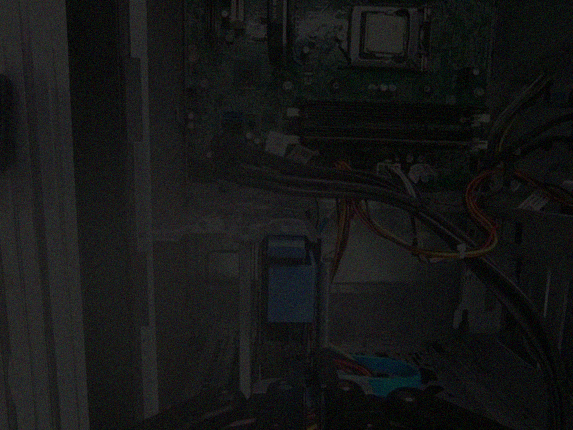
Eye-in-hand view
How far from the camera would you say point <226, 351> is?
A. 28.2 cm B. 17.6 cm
A
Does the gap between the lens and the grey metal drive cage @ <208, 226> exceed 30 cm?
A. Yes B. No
B
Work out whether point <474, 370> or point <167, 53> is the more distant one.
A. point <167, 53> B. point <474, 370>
B
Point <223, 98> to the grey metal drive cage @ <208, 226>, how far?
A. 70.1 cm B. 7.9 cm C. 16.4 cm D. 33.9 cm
C
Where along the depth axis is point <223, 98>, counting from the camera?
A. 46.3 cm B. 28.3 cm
B
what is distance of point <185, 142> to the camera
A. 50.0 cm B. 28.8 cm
B
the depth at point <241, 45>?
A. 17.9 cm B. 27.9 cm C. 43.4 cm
B
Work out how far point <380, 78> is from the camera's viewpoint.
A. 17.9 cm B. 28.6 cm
B
